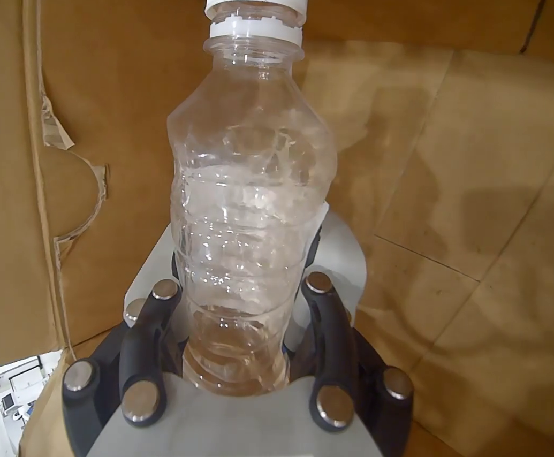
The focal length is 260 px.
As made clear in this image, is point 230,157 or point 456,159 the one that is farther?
point 456,159

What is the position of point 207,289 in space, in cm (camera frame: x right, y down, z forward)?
(-2.3, 2.0, 8.2)

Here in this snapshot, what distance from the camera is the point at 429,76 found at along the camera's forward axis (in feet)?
0.466

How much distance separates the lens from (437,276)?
0.540 ft

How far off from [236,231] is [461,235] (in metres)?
0.138

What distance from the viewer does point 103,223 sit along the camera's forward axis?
14.3 centimetres

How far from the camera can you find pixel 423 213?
0.161 m

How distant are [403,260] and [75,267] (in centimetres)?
20.7

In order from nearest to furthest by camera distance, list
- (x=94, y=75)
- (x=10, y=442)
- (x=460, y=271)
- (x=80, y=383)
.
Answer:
(x=80, y=383), (x=94, y=75), (x=460, y=271), (x=10, y=442)

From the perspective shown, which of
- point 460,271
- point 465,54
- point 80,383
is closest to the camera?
point 80,383

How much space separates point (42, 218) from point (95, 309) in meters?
0.075

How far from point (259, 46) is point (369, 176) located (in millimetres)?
123

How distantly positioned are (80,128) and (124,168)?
3.1 centimetres

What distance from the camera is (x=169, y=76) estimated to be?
14.0cm

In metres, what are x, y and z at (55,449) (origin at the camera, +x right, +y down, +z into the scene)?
(-0.141, 0.143, 0.136)

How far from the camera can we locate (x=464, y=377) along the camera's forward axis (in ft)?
0.543

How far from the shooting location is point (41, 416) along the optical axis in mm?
150

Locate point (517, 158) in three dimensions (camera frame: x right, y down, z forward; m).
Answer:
(0.117, -0.034, 0.131)

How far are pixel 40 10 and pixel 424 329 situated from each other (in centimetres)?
26.3

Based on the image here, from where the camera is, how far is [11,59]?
87 millimetres

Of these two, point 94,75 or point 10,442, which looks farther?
point 10,442

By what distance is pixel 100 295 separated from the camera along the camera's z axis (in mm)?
161
